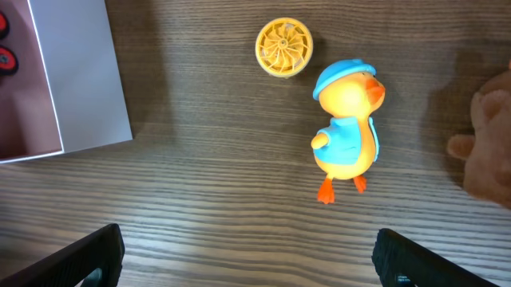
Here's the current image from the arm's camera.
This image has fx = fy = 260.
Query: Does nudging the brown plush toward the left edge of the picture mean closing in on the duck sideways?
Options: yes | no
Result: yes
Query: Is the brown plush neither left of the centre nor in the exact middle of the photo?
Options: no | yes
Result: yes
Query: Looking at this photo's reflection in a mirror, which side of the picture is the duck on, left or right?
Options: right | left
Result: left
